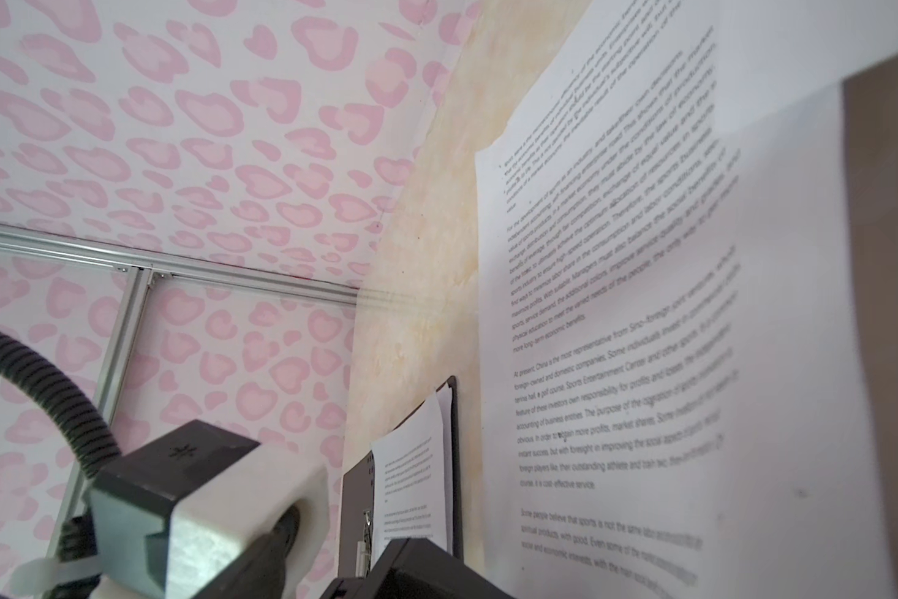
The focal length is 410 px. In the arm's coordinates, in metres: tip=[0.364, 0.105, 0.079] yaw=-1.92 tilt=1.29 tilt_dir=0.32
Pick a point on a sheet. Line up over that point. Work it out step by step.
Sheet: at (686, 522)
Spot straight below the gripper: (685, 541)
Offset right in the picture ≈ 0.001 m
Offset up in the picture ≈ 0.005 m
Picture right, in the arm's axes = (cos(yaw), sin(yaw)) = (cos(-1.92), sin(-1.92)) = (-0.342, -0.940)
Picture up, in the arm's axes = (-sin(yaw), cos(yaw)) = (0.940, -0.342)
Move = offset right · picture right + offset up · picture up = 0.001 · (-0.342, -0.940) + 0.005 · (0.940, -0.342) = (0.004, -0.003) m
New position = tip + move = (0.364, 0.105) + (0.004, -0.003) = (0.368, 0.102) m
Distance to move = √(0.004² + (-0.003)²) = 0.005 m
Lined up before moving (within 0.02 m)? 0.005 < 0.02, so yes
